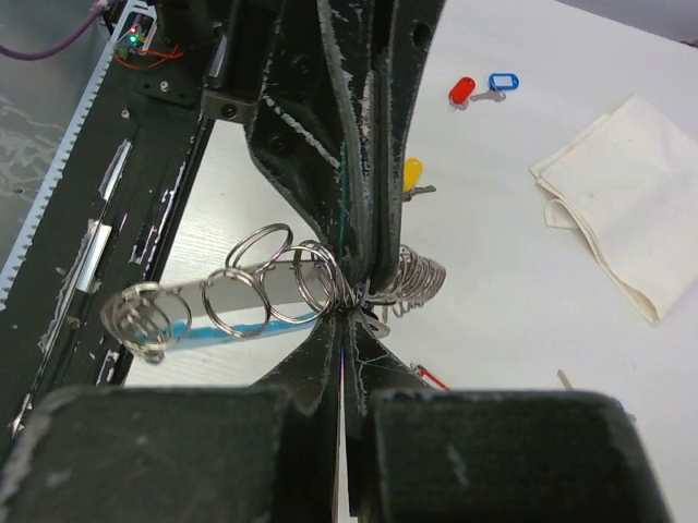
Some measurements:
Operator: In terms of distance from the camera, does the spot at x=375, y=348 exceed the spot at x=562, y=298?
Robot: No
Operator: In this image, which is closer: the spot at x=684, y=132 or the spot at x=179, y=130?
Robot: spot at x=179, y=130
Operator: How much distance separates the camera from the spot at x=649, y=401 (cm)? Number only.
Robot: 49.2
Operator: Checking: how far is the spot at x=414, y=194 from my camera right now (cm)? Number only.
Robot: 50.8
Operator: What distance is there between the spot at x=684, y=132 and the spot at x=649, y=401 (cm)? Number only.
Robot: 39.5
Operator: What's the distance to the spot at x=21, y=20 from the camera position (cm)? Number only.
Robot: 47.4
